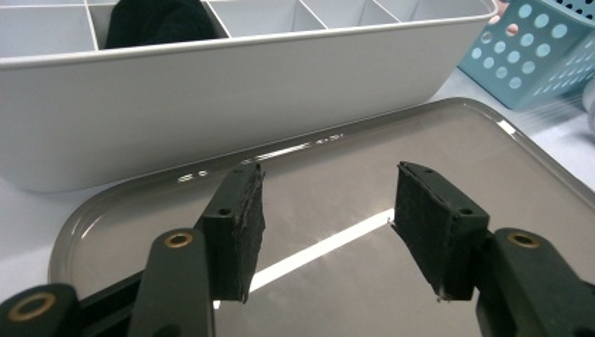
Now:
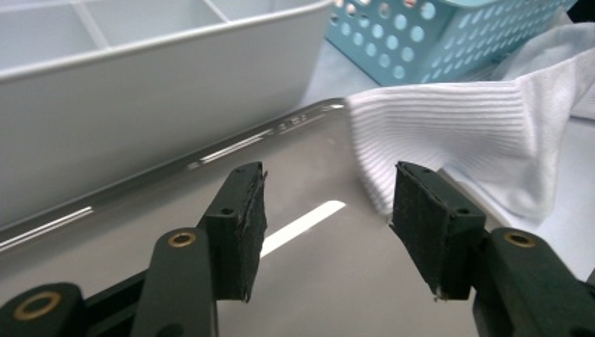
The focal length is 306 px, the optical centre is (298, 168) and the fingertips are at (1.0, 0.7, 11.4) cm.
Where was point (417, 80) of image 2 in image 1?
[531, 91]
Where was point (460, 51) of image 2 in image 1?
[574, 70]
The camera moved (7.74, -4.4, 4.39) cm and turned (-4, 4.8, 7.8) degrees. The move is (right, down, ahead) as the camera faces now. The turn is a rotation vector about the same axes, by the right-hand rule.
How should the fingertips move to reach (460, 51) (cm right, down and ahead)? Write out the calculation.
In image 1: (574, 70)
Lens distortion: small
Corrected for the turn = (574, 70) rotated by (4, -4.8, -7.8) degrees = (521, 20)
Shift in x = 521 − 460 = 61 px
Pixels from centre = 521 − 298 = 223 px
Depth = (focal length × move right − pixels from centre × move ahead) / shift = (306 × 7.74 − 223 × 4.39) / 61 = (2368.44 − 978.97) / 61 = 1389.47 / 61 = 22.8 cm
Right of the camera ≈ 12.3 cm
Down from the camera ≈ -8.9 cm
From the fingertips = (right, down, depth) − fingertips = (12.3, -8.9, 22.8) − (1.0, 0.7, 11.4) = (11.3, -9.6, 11.4) cm
Between the fingers? no
